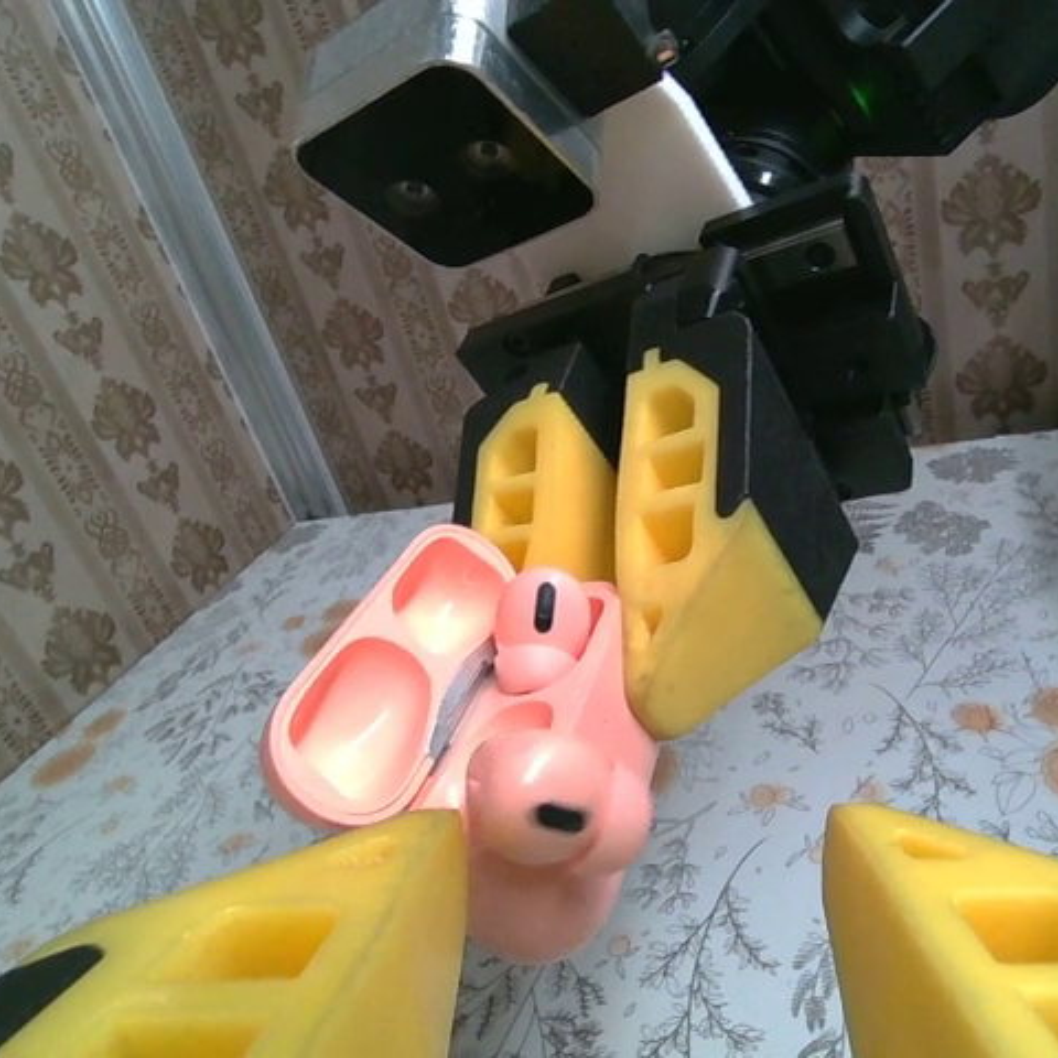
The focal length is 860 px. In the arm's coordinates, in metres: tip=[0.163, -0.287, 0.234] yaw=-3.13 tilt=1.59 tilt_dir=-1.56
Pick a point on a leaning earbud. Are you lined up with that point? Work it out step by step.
Leaning earbud: pixel (558, 801)
Where the gripper would land if lowered straight down: below the image
Error right in the image ≈ -0.012 m
Error up in the image ≈ 0.015 m
Image right, in the arm's axes = (cos(yaw), sin(yaw)) = (cos(-3.13), sin(-3.13)) = (-1.000, -0.012)
Image up, in the arm's axes = (-sin(yaw), cos(yaw)) = (0.012, -1.000)
Move = error right × image right + error up × image up = -0.012 × (-1.000, -0.012) + 0.015 × (0.012, -1.000) = (0.012, -0.015) m
Target = tip + move = (0.163, -0.287) + (0.012, -0.015) = (0.175, -0.302) m
Distance to move = √(0.012² + (-0.015)²) = 0.019 m
Lined up (within 0.02 m)? 0.019 < 0.02, so yes
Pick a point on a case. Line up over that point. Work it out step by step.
Case: pixel (382, 715)
Where the gripper would land if lowered straight down: below the image
Error right in the image ≈ -0.037 m
Error up in the image ≈ 0.029 m
Image right, in the arm's axes = (cos(yaw), sin(yaw)) = (cos(-3.13), sin(-3.13)) = (-1.000, -0.012)
Image up, in the arm's axes = (-sin(yaw), cos(yaw)) = (0.012, -1.000)
Move = error right × image right + error up × image up = -0.037 × (-1.000, -0.012) + 0.029 × (0.012, -1.000) = (0.037, -0.029) m
Target = tip + move = (0.163, -0.287) + (0.037, -0.029) = (0.200, -0.316) m
Distance to move = √(0.037² + (-0.029)²) = 0.047 m
Lined up before the move (within 0.02 m)? 0.047 ≥ 0.02, so no
